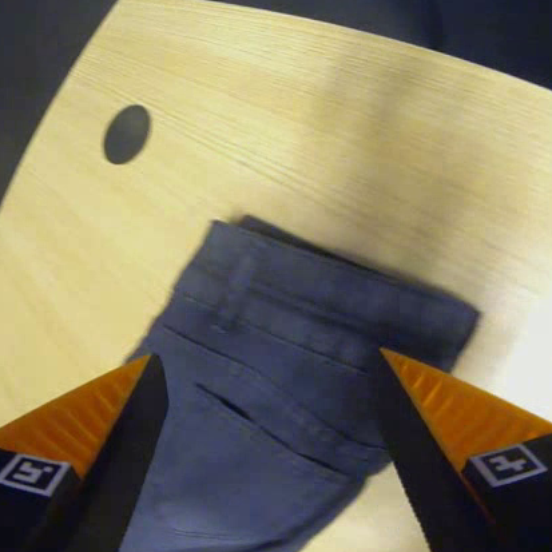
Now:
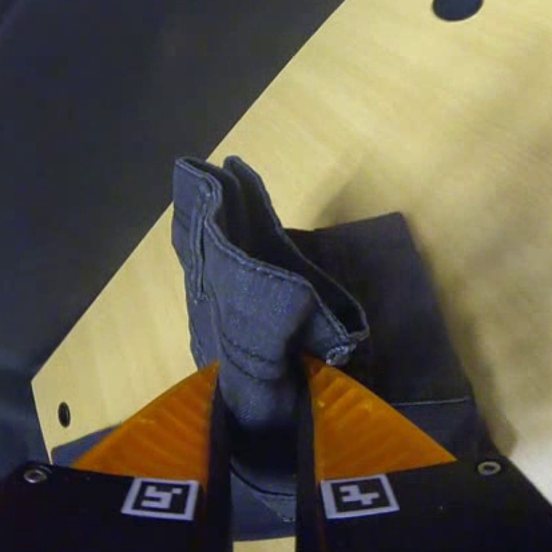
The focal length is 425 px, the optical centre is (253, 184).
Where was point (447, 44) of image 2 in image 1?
[116, 198]
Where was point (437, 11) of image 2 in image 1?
[107, 150]
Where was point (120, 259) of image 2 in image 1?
out of view
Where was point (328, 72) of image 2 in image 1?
[18, 230]
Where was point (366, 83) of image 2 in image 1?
[47, 248]
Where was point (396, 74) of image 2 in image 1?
[68, 237]
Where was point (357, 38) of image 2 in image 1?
[38, 185]
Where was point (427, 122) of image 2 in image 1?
[96, 303]
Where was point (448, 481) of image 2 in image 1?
on the gripper
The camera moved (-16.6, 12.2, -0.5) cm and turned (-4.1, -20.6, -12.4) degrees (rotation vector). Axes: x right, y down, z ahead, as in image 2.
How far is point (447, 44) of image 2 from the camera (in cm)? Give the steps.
Match in image 1: (116, 198)
Lens distortion: too large to triangulate
Depth by eye ~ 34.1 cm
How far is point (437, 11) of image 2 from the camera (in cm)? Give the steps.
Match in image 1: (107, 150)
Lens distortion: too large to triangulate
Depth by eye ~ 35.7 cm
